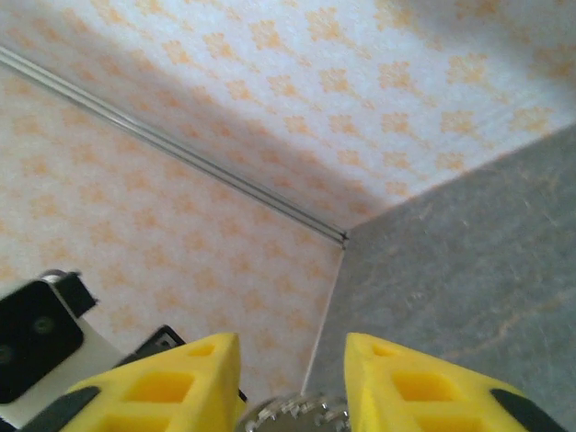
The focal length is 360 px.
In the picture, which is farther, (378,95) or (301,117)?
(301,117)

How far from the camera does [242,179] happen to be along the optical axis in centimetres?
92.3

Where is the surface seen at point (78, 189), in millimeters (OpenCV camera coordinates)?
(-457, -57, 786)

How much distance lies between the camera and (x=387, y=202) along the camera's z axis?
0.806 m

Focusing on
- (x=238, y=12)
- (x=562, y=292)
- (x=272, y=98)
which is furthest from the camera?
(x=272, y=98)

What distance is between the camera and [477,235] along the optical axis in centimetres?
53.5

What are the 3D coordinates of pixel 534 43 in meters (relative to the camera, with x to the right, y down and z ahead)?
(0.287, -0.201, 0.411)

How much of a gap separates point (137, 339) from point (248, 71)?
581 millimetres

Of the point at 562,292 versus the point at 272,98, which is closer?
the point at 562,292

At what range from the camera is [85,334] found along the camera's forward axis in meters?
0.179

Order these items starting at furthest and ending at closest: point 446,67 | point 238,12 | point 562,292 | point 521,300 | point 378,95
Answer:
point 378,95
point 238,12
point 446,67
point 521,300
point 562,292

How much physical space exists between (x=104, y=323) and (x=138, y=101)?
0.478m

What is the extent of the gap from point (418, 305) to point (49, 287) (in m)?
0.532

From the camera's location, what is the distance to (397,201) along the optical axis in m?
0.789

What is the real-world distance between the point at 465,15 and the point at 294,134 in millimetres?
366

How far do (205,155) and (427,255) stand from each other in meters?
0.568

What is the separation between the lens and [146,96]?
0.770 metres

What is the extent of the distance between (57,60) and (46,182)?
0.261 m

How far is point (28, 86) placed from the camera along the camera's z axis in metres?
0.800

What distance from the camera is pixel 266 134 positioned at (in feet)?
2.446

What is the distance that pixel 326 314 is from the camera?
33.21 inches

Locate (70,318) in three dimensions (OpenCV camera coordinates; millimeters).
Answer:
(-105, 50, 174)

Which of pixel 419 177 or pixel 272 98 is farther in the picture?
pixel 419 177
